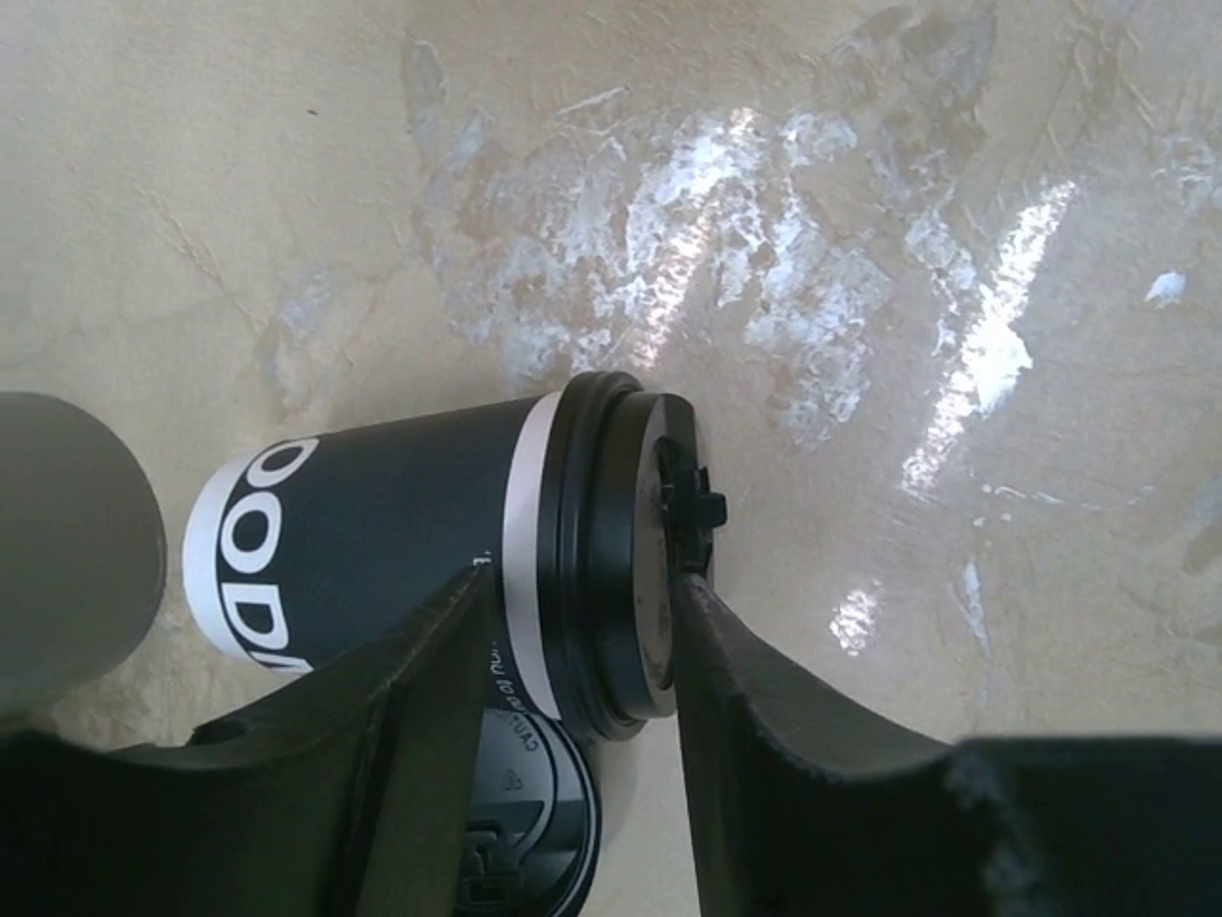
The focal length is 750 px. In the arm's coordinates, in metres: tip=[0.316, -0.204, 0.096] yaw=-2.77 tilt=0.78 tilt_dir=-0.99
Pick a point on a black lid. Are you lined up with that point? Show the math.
Black lid: at (531, 841)
Spot straight below the gripper: (582, 587)
Gap right in the picture ≈ -0.033 m
Gap up in the picture ≈ -0.101 m
Picture right, in the arm's axes = (cos(yaw), sin(yaw)) = (cos(-2.77), sin(-2.77)) = (-0.932, -0.363)
Picture up, in the arm's axes = (-sin(yaw), cos(yaw)) = (0.363, -0.932)
Move = gap right × picture right + gap up × picture up = -0.033 × (-0.932, -0.363) + (-0.101) × (0.363, -0.932) = (-0.006, 0.106) m
Goal = tip + move = (0.316, -0.204) + (-0.006, 0.106) = (0.310, -0.098) m
Distance to move = √((-0.006)² + 0.106²) = 0.106 m
Lined up (within 0.02 m)? 0.106 ≥ 0.02, so no
